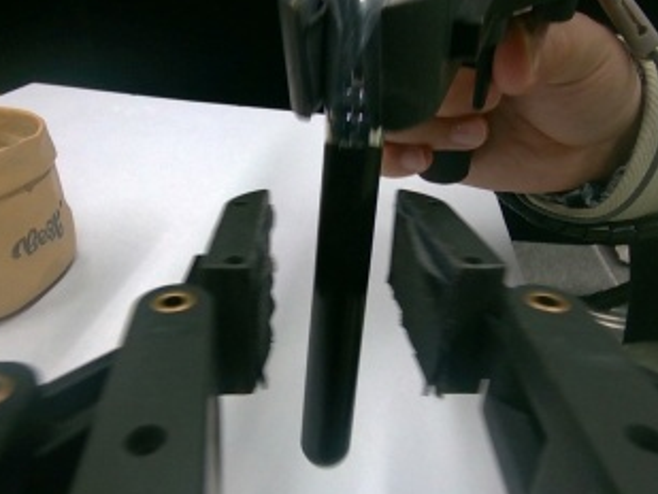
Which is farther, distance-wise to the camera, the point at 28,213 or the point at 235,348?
the point at 28,213

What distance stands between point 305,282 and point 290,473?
111 millimetres

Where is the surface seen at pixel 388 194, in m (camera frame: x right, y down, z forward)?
(0.044, -0.039, 0.352)

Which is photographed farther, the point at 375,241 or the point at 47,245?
the point at 375,241

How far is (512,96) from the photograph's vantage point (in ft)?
0.664

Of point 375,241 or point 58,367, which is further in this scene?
point 375,241

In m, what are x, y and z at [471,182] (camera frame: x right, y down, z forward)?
(0.070, -0.032, 0.233)

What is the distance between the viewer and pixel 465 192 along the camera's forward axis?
362 mm

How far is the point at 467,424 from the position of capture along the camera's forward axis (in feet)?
0.628

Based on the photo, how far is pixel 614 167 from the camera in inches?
8.98

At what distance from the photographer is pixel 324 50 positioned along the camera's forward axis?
9.3 centimetres

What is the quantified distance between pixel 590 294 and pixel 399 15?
1185 mm

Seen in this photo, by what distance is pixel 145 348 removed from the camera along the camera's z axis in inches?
2.59

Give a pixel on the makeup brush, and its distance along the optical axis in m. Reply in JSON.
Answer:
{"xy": [339, 303], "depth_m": 0.096}

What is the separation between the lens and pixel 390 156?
0.646 feet

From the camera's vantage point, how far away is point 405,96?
0.093 metres

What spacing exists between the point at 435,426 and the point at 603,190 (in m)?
0.144

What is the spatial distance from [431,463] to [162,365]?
145mm
